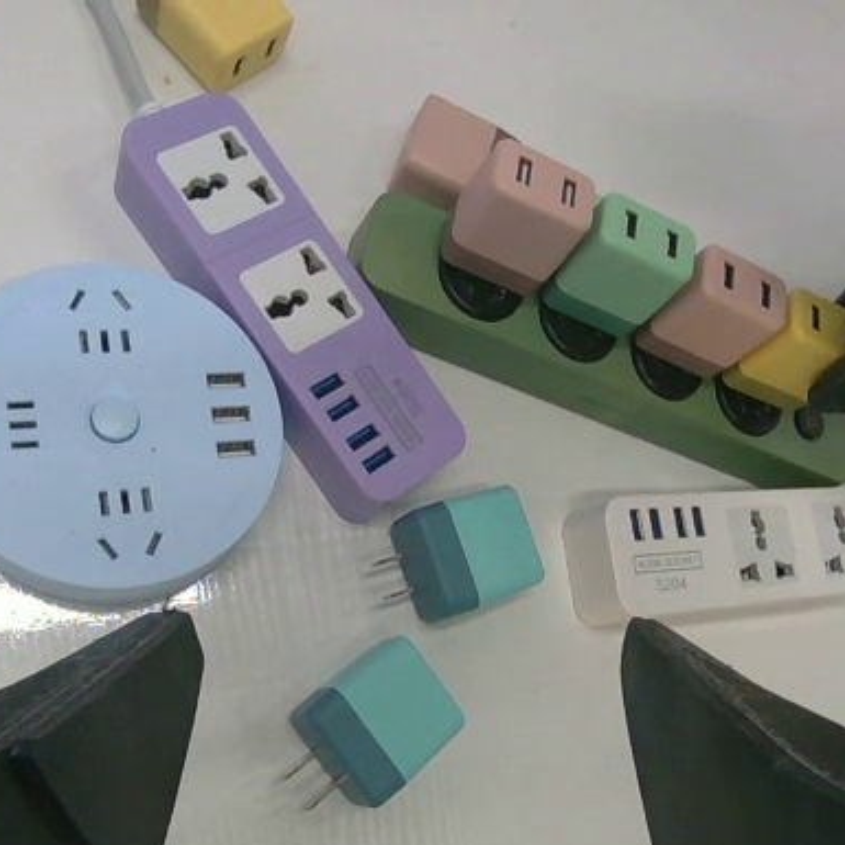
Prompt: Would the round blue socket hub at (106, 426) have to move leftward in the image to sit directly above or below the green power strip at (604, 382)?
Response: no

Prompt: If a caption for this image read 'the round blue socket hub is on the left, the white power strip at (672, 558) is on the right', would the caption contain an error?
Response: no

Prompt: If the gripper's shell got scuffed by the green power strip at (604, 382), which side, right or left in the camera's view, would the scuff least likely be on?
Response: left

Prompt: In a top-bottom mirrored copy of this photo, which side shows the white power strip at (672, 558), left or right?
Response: right

